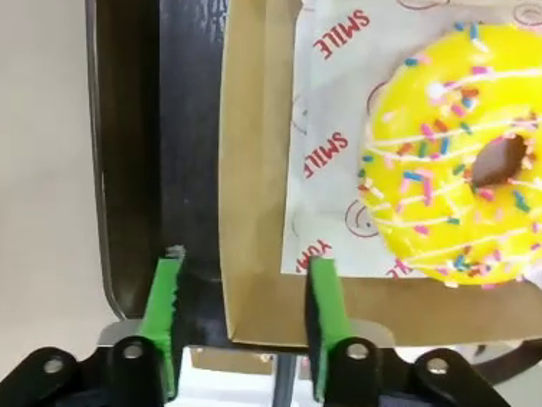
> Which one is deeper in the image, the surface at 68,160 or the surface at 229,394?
The surface at 229,394.
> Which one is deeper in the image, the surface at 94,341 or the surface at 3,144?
The surface at 94,341.
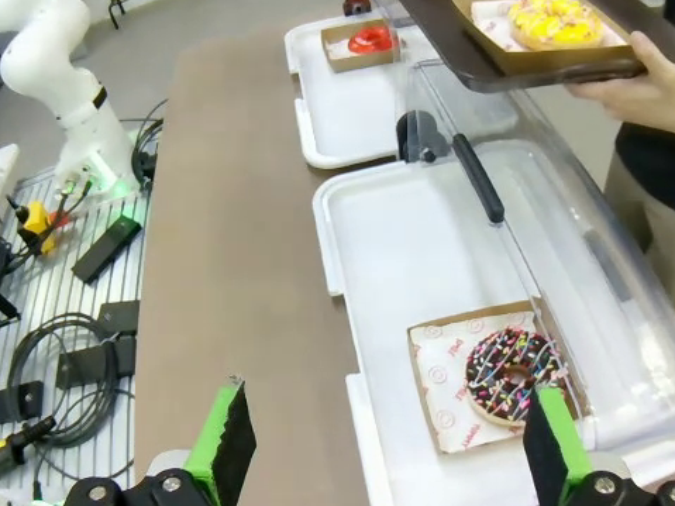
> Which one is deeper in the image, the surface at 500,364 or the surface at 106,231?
The surface at 106,231.
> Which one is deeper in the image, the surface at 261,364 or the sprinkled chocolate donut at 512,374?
The surface at 261,364.
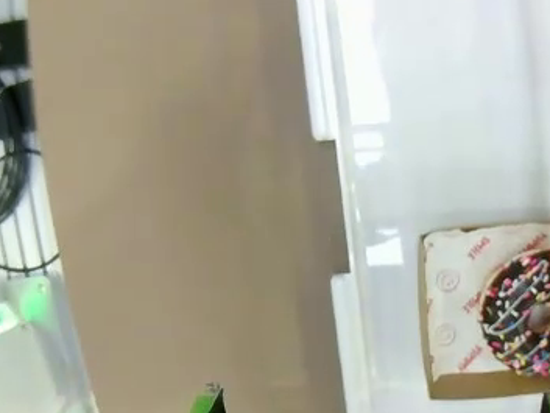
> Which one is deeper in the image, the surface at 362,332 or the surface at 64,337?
The surface at 64,337.
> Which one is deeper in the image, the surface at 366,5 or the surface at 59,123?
The surface at 59,123.
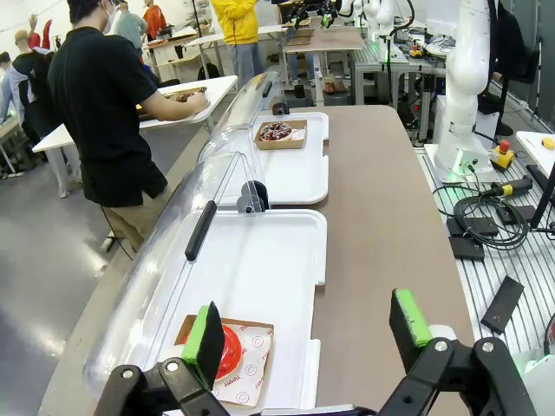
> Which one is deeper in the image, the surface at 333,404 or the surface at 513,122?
The surface at 513,122.
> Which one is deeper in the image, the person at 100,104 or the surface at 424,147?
The surface at 424,147.
